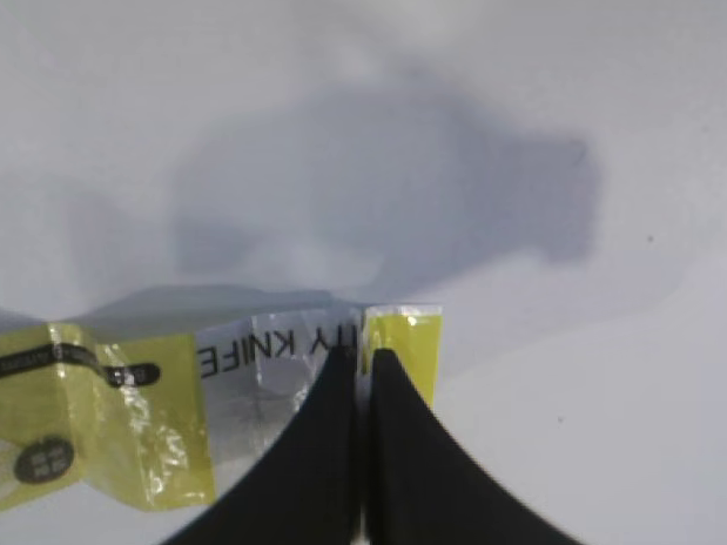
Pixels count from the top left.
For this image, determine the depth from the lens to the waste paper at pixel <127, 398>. 11.2 centimetres
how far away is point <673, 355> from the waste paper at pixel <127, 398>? 12.0 centimetres
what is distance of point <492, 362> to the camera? 13.0 centimetres
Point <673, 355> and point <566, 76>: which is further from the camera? point <673, 355>
